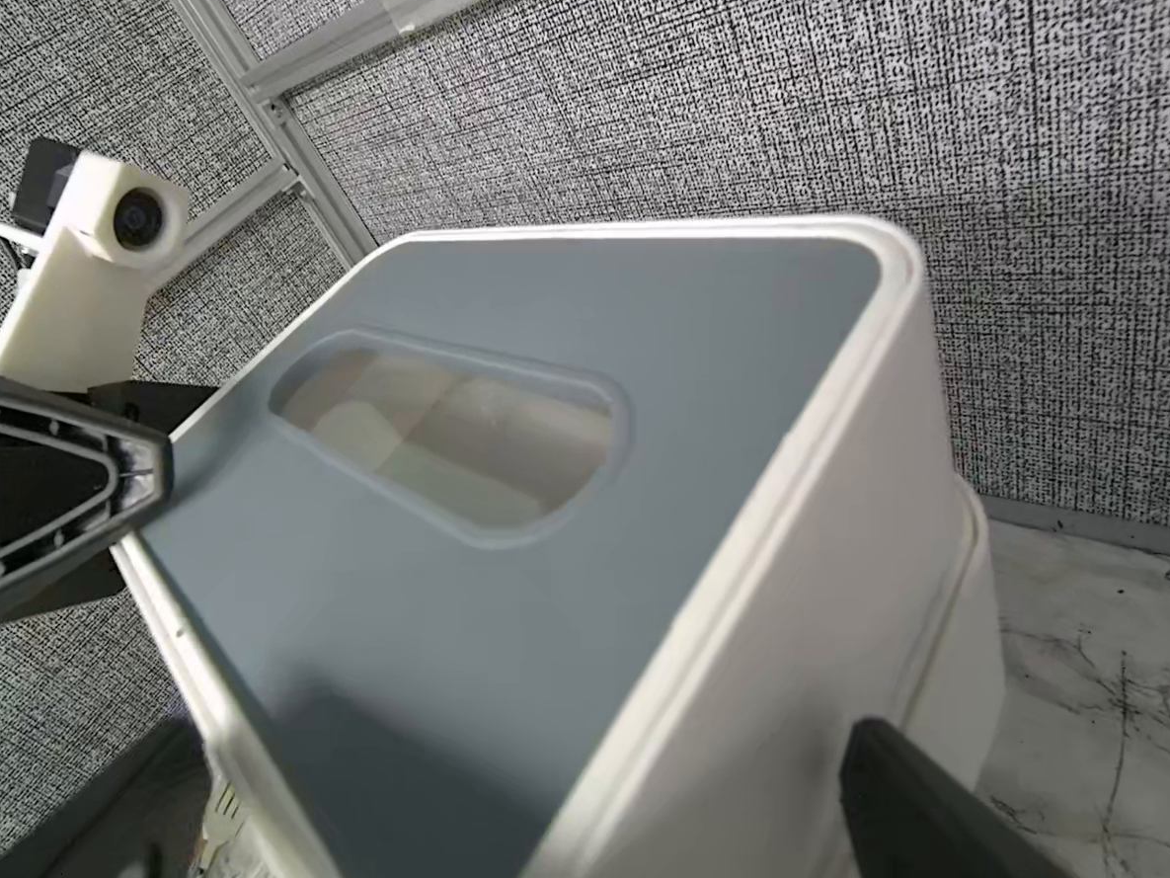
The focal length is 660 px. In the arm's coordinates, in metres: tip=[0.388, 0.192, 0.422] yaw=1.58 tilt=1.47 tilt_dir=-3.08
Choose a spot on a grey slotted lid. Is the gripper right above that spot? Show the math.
Grey slotted lid: pixel (524, 528)
Going straight down, the gripper lands at: (531, 765)
Error right in the image ≈ 0.005 m
Error up in the image ≈ 0.028 m
Image right, in the arm's axes = (cos(yaw), sin(yaw)) = (cos(1.58), sin(1.58)) = (-0.009, 1.000)
Image up, in the arm's axes = (-sin(yaw), cos(yaw)) = (-1.000, -0.009)
Move = error right × image right + error up × image up = 0.005 × (-0.009, 1.000) + 0.028 × (-1.000, -0.009) = (-0.028, 0.005) m
New position = tip + move = (0.388, 0.192) + (-0.028, 0.005) = (0.360, 0.197) m
Distance to move = √((-0.028)² + 0.005²) = 0.028 m
Lined up (within 0.02 m)? 0.028 ≥ 0.02, so no
